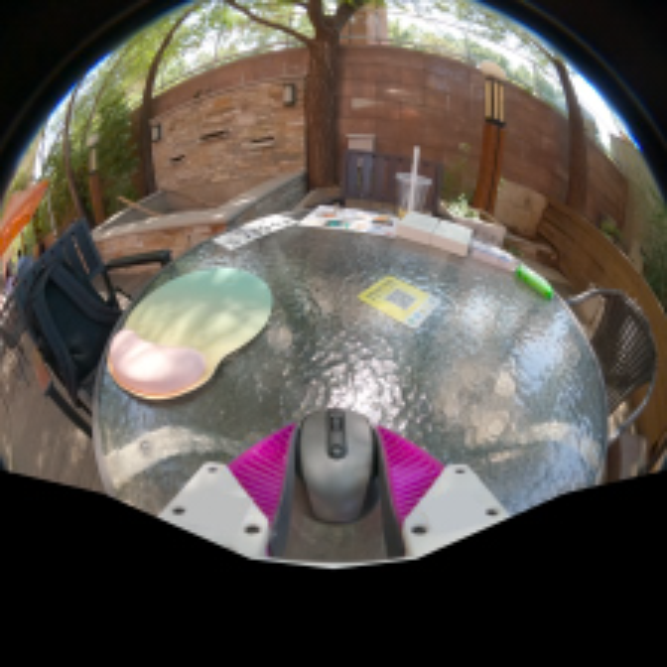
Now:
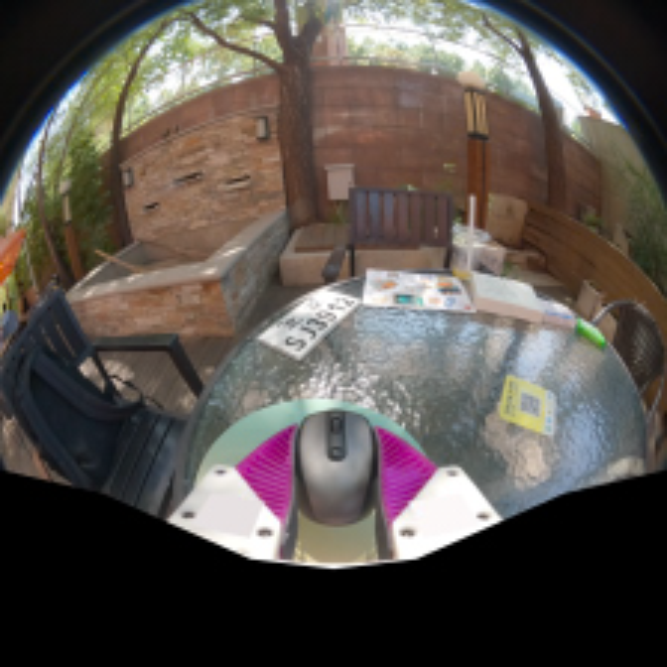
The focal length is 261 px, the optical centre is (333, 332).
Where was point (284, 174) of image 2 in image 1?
[306, 138]
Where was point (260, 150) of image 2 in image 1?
[286, 114]
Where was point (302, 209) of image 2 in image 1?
[320, 172]
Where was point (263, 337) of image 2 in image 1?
[216, 240]
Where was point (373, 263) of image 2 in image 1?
hidden
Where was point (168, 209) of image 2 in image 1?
[193, 163]
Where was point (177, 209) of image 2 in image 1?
[201, 163]
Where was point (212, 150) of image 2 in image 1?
[240, 111]
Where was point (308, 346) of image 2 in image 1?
[240, 244]
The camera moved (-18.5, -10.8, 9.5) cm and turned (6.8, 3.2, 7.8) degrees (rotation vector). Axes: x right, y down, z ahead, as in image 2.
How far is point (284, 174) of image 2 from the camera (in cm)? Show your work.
Match in image 1: (306, 138)
Lens distortion: too large to triangulate
Estimated depth: about 254.2 cm
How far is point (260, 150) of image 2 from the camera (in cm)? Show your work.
Match in image 1: (286, 114)
Lens distortion: too large to triangulate
Estimated depth: about 240.2 cm
